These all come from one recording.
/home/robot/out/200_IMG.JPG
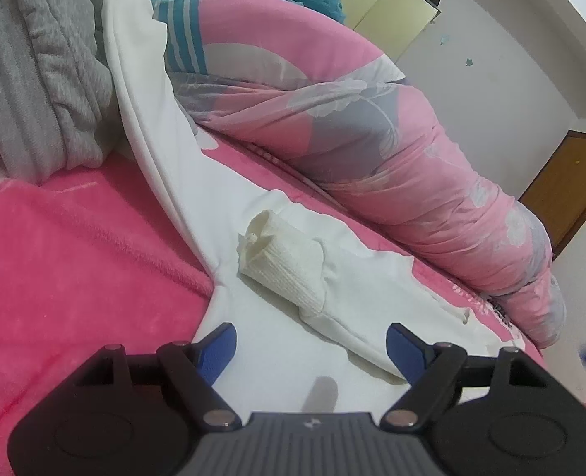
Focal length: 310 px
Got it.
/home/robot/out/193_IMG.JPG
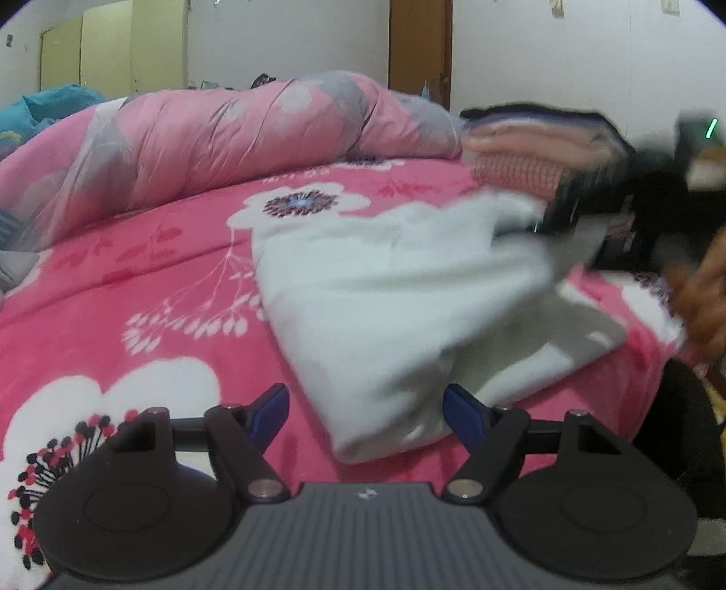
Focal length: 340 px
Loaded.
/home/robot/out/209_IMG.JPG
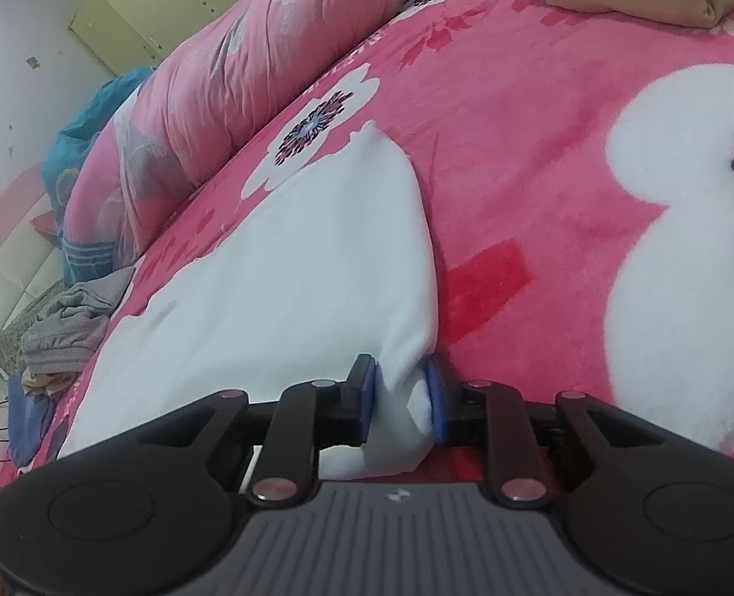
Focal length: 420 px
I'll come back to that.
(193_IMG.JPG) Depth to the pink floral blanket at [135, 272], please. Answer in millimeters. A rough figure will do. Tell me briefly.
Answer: Somewhere near 361 mm.
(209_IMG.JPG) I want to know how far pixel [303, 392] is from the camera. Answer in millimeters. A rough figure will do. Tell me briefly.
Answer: 96 mm or so.
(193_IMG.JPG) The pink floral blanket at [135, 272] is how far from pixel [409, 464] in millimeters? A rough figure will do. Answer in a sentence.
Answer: The distance is about 397 mm.
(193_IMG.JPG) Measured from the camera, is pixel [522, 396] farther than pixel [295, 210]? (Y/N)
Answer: N
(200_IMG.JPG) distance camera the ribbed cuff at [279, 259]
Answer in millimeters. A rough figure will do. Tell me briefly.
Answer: Roughly 182 mm from the viewpoint.
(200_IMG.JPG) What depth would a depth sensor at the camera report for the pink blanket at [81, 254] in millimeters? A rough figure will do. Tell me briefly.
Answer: 140 mm.
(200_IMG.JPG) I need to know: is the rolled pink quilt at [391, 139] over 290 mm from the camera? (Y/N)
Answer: Y
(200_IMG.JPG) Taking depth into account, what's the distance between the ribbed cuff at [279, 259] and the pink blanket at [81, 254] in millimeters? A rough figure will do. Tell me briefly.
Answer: Close to 116 mm.
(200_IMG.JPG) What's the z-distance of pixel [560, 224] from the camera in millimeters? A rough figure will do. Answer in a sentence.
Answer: I'd estimate 1619 mm.
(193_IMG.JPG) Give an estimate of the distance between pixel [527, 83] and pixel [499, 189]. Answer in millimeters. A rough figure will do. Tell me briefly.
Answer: Around 1294 mm.
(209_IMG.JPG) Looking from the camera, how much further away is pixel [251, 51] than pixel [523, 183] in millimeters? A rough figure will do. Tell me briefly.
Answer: 469 mm, approximately.
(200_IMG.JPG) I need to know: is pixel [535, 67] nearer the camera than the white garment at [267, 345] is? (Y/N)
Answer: N
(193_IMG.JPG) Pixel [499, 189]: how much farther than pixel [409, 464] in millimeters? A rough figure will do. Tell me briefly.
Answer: Just about 412 mm.
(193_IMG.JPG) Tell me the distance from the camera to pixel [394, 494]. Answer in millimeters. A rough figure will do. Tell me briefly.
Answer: Depth: 61 mm.
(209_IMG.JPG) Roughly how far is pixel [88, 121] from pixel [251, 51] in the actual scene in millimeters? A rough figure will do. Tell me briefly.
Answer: Roughly 665 mm in a straight line.
